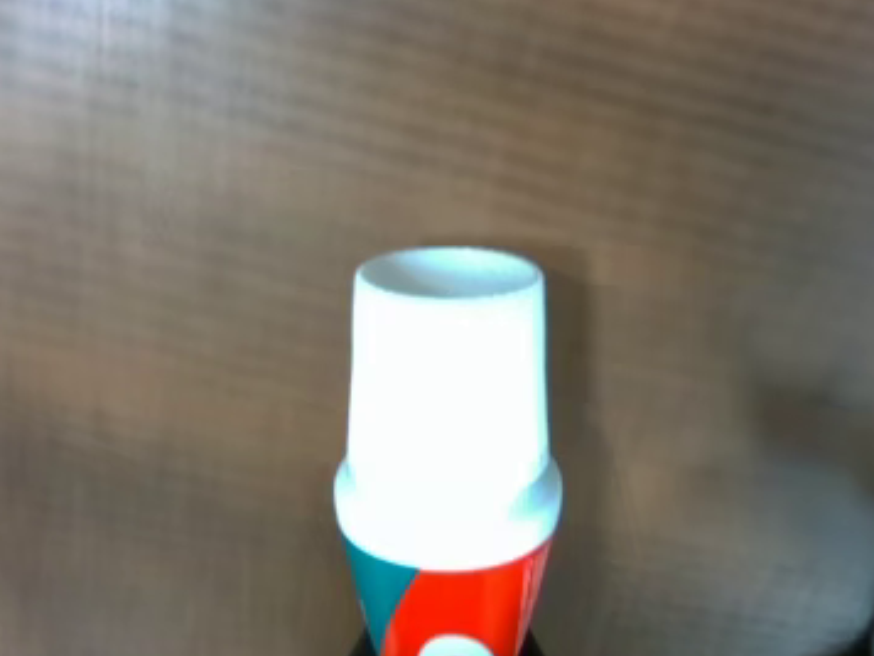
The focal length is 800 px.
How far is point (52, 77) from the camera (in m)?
0.077
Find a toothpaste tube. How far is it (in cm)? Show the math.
Pixel: (445, 482)
Edge pixels: (342, 531), (551, 531)
Size in the image = 551 - 342 = 209 px
Actual size ~ 1.9 cm
Depth = focal length * actual size / size in the image = 800 * 1.9 / 209 = 7.3 cm
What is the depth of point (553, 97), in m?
0.076
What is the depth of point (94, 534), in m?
0.097
